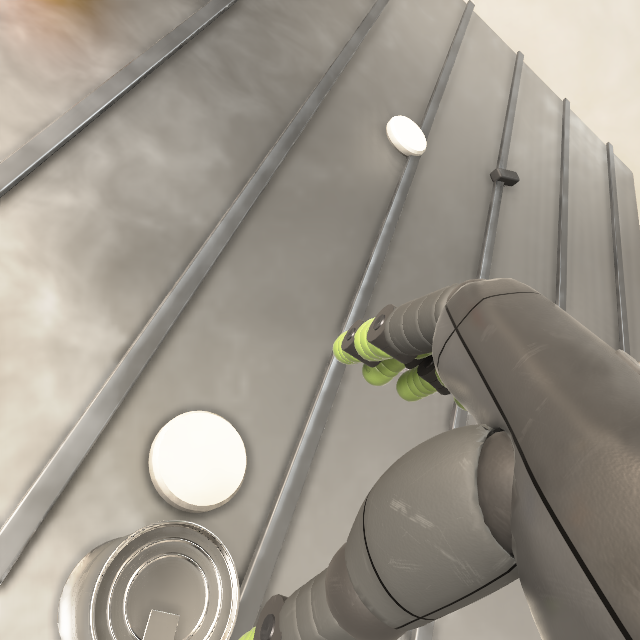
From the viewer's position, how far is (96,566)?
0.812 ft

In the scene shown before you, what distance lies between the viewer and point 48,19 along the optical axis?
1.460 ft

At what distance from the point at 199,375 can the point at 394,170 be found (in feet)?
1.27

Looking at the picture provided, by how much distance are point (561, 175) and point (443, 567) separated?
964 millimetres

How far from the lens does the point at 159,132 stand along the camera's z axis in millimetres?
461

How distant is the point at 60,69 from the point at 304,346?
0.31 metres

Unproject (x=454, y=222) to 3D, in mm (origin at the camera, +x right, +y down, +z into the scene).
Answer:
(172, -125, 668)

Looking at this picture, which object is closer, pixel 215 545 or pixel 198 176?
pixel 215 545

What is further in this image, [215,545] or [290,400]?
[290,400]

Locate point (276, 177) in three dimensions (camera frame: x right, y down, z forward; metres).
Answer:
(-0.043, -0.142, 0.519)

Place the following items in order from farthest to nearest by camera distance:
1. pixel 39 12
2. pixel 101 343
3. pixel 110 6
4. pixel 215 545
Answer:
pixel 110 6
pixel 39 12
pixel 101 343
pixel 215 545

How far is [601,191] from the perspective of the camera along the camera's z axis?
1008 mm

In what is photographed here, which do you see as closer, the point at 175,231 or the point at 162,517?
the point at 162,517

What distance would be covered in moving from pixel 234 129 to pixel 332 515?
0.37m

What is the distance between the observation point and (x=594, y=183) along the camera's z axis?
100.5cm

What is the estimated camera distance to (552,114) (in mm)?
1037

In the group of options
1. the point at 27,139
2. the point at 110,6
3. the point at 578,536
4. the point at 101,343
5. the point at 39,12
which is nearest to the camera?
the point at 578,536

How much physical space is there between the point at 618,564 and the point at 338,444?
14.50 inches

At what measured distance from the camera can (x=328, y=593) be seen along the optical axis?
4.63 inches

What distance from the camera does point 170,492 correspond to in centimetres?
32.4

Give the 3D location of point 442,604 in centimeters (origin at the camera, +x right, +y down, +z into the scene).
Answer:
(2.3, 5.5, 10.0)

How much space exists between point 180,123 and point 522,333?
0.45 m

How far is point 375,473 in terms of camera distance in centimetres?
43.5
